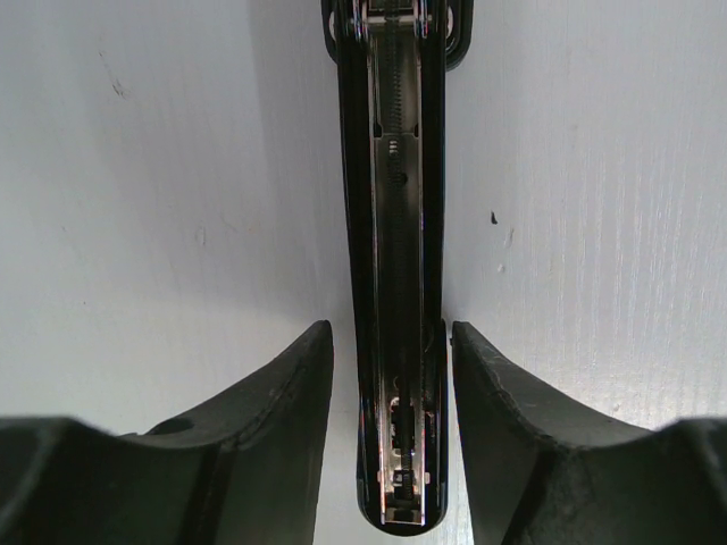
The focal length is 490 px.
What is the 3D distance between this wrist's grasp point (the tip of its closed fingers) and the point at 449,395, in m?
0.03

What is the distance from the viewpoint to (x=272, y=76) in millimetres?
136

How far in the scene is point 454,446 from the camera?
16.8 cm

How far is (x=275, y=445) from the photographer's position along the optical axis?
0.256ft

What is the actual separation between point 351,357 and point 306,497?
61 mm

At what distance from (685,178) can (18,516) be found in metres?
0.16

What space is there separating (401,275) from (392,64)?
0.05 metres

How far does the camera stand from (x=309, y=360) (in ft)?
0.36

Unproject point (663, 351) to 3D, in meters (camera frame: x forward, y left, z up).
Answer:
(0.148, -0.096, -0.025)

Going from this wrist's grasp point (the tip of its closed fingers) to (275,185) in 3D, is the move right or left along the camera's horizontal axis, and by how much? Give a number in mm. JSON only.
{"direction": "left", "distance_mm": 34}

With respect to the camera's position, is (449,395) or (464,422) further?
(449,395)

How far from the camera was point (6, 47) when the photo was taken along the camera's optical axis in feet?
0.46

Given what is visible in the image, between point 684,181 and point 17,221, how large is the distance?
199 millimetres

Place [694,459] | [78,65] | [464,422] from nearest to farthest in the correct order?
[694,459], [464,422], [78,65]

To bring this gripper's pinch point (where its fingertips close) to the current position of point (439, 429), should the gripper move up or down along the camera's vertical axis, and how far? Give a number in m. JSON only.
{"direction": "down", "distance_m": 0.027}

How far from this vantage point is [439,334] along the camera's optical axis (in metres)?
0.14

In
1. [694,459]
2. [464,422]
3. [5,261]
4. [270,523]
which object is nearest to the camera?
[694,459]

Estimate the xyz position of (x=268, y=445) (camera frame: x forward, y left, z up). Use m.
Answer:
(0.074, 0.014, -0.026)

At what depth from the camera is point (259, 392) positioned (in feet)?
0.30

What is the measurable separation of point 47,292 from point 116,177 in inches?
1.87

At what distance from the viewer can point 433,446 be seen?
14.2 centimetres

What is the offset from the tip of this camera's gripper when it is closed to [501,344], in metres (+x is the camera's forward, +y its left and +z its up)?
(0.005, -0.036, -0.004)

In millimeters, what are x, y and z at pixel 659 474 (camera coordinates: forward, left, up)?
(37, -24, -16)

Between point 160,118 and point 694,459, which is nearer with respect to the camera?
point 694,459

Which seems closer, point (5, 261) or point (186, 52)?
point (186, 52)

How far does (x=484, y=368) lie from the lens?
0.10 m

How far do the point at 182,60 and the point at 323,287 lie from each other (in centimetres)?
7.5
